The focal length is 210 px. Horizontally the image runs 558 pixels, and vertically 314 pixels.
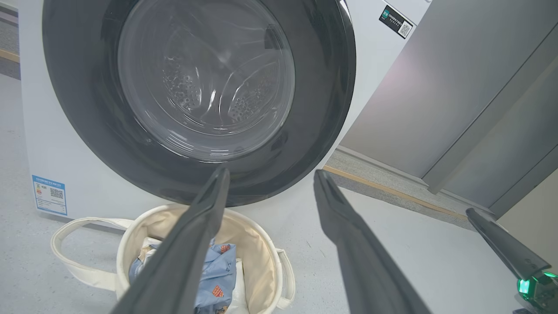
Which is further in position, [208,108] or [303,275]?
[303,275]

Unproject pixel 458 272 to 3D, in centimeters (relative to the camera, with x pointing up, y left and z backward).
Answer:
(-73.7, -111.1, -124.1)

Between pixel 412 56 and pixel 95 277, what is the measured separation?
1843 millimetres

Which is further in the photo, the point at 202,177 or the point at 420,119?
the point at 420,119

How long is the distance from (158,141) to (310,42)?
1.082 ft

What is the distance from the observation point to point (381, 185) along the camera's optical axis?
5.112 feet

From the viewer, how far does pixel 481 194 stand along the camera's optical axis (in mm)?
2323

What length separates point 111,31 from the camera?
31.6 centimetres

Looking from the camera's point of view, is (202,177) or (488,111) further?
(488,111)

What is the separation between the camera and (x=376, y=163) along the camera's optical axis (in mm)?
1886

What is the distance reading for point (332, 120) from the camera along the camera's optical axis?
369 millimetres

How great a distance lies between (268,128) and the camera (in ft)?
1.389

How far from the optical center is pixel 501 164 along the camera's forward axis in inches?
81.01

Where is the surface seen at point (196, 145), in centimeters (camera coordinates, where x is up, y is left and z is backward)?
(1.4, 16.5, -44.1)

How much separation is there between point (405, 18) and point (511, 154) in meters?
2.678

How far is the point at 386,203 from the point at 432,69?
1035mm

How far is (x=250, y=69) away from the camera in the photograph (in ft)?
1.261

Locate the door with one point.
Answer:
[87,109]
